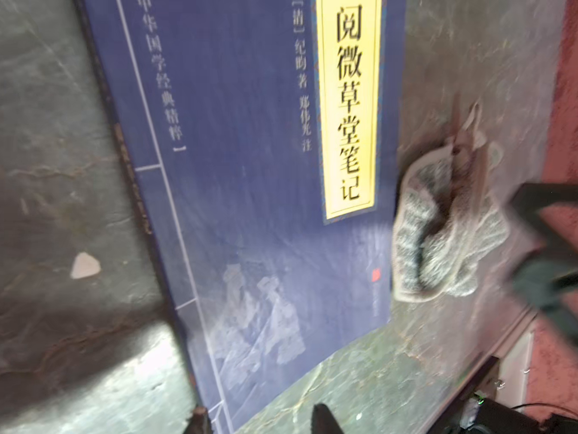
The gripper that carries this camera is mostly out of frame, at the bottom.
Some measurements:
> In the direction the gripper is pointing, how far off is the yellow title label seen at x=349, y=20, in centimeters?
approximately 9.5 cm
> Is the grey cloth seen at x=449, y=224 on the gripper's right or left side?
right
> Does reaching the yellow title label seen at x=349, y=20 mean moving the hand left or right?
right
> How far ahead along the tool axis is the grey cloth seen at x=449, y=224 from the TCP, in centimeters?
approximately 14.0 cm
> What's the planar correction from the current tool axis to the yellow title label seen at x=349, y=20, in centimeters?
3.9 cm to the right / 11.7 cm up
